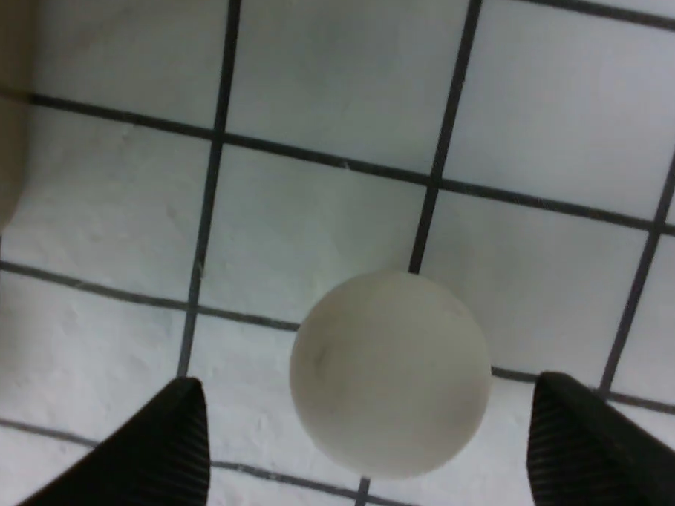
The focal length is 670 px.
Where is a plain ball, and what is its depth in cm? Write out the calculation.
Position in the image: (390, 363)
Endpoints: (390, 271), (390, 477)
Span in pixels = 477 − 271 = 206 px
True span ≈ 4.0 cm
Distance from the camera = focal length × true span ÷ span in pixels = 670 × 4.0 ÷ 206 = 13.0 cm
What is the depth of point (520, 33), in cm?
14.0
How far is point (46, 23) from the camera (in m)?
0.14
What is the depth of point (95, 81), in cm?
14.7
